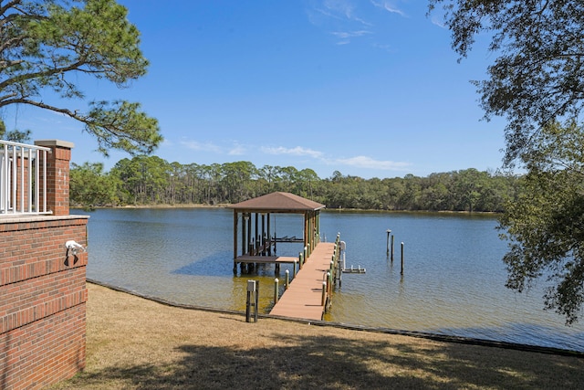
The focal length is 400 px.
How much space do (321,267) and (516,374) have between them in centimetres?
1241

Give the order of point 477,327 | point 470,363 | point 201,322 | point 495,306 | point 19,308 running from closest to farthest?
point 19,308 < point 470,363 < point 201,322 < point 477,327 < point 495,306

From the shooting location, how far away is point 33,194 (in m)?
6.56

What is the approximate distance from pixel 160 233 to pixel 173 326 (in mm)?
33848

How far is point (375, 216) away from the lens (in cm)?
7912

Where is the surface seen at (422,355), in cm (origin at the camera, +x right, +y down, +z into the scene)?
(257, 315, 777)

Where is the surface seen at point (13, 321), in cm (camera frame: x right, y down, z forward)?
(-340, 155, 483)

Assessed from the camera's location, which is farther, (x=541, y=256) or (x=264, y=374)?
(x=541, y=256)

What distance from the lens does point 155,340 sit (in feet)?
25.9

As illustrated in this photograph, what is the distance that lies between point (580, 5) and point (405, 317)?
10648mm

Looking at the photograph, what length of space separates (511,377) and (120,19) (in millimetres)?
9969

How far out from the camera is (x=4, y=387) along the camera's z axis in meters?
4.73

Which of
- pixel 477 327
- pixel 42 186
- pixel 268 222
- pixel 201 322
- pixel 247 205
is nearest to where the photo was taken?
pixel 42 186

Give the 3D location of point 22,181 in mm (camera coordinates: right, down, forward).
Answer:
(-3542, -180, 5203)

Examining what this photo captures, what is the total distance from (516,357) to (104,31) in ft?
34.8

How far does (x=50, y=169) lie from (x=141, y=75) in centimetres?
392

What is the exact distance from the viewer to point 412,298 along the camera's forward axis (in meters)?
16.7

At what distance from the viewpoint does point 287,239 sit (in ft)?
98.6

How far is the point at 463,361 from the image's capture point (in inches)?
293

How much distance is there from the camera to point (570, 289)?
7.95 metres

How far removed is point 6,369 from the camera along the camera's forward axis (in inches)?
189

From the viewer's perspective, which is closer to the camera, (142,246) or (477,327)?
(477,327)

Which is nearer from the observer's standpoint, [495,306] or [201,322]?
[201,322]
